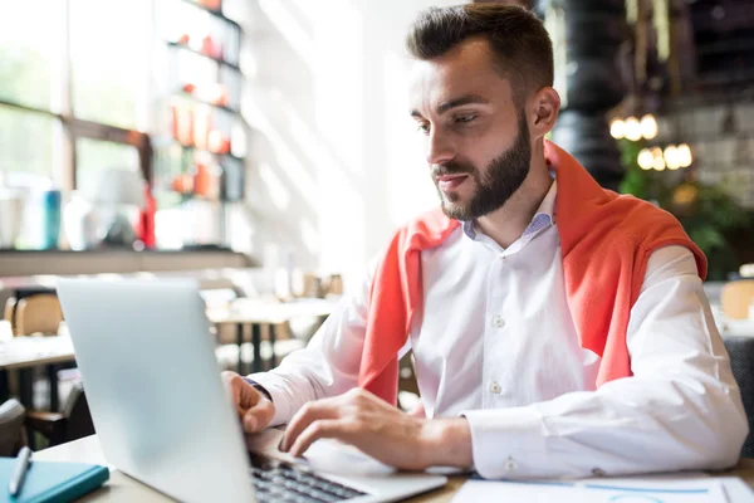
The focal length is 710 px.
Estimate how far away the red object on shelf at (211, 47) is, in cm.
670.7
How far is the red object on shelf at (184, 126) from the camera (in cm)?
632.0
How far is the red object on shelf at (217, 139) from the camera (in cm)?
686.9
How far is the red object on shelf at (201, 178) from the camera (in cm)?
659.8
